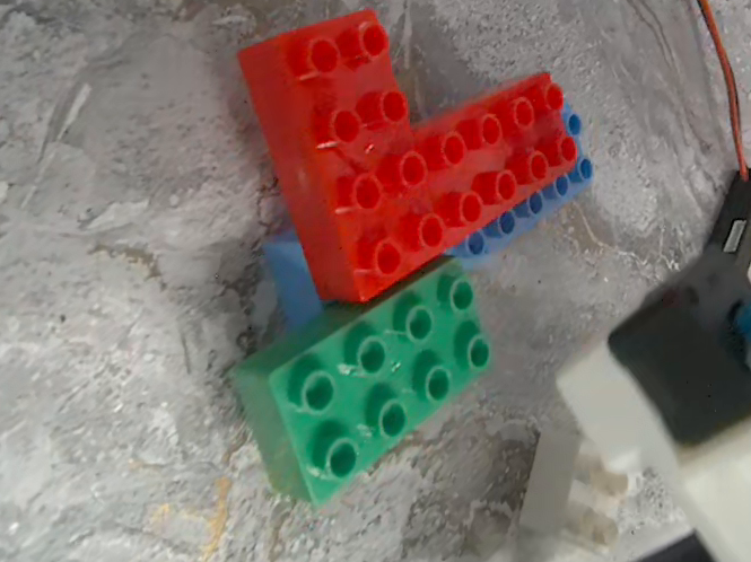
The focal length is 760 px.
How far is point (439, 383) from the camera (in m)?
0.196
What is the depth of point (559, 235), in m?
0.302
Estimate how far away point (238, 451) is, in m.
0.199
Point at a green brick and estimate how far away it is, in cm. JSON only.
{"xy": [342, 388], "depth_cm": 17.6}
